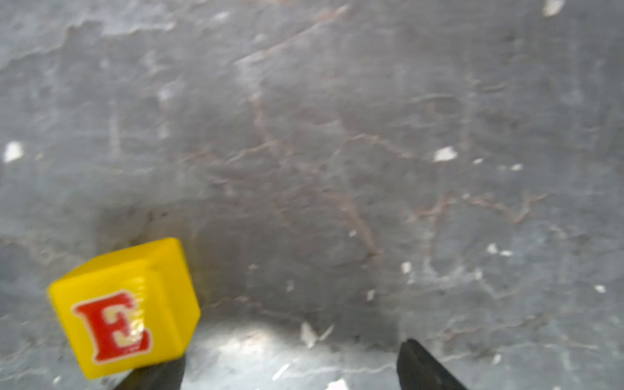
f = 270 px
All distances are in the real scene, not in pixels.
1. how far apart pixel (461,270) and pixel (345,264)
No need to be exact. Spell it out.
Forty-three millimetres.
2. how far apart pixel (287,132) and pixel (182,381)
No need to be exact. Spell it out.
Ninety-three millimetres.
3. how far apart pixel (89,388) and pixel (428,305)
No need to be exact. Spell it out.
One hundred twenty-eight millimetres.
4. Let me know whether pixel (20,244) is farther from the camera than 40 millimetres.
Yes.
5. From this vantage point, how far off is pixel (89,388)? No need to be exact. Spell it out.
Ninety-one millimetres.
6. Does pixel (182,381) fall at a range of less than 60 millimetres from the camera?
No.
